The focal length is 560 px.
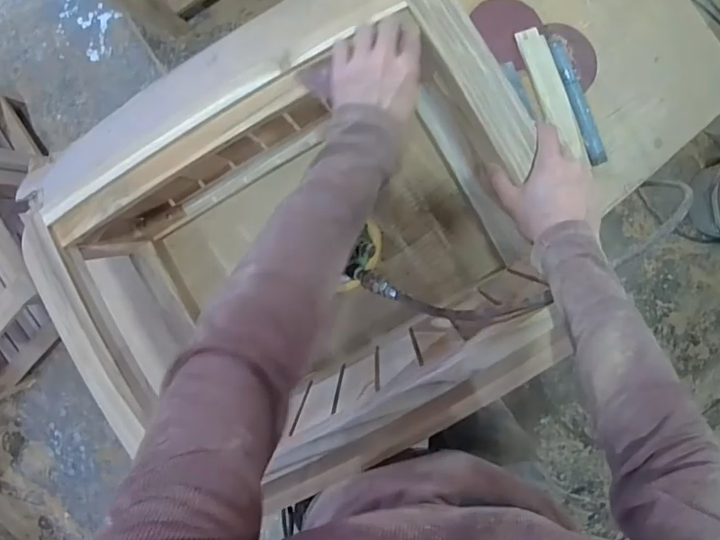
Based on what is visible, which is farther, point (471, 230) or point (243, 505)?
point (471, 230)

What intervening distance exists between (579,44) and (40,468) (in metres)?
1.696

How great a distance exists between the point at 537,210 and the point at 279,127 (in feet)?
1.320

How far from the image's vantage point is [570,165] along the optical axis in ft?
1.498

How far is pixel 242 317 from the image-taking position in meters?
0.346

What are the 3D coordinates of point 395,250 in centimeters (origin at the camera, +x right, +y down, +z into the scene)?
(5.1, -2.7, 79.4)

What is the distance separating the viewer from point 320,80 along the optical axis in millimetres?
470

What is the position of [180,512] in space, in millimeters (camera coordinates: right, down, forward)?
(-82, 113, 228)

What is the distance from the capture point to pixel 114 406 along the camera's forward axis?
507 millimetres

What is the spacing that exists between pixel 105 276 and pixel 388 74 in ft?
1.906

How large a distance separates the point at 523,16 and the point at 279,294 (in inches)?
24.84

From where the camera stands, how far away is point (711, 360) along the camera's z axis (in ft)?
4.106

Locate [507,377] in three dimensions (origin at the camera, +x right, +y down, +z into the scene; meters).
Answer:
(0.141, 0.105, 0.516)

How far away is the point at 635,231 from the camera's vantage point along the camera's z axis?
3.982 feet

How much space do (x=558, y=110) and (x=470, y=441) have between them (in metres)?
0.483

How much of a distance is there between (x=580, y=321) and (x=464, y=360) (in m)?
0.124

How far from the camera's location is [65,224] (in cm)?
50.1

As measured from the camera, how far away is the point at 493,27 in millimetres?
744

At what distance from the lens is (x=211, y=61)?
2.642 feet
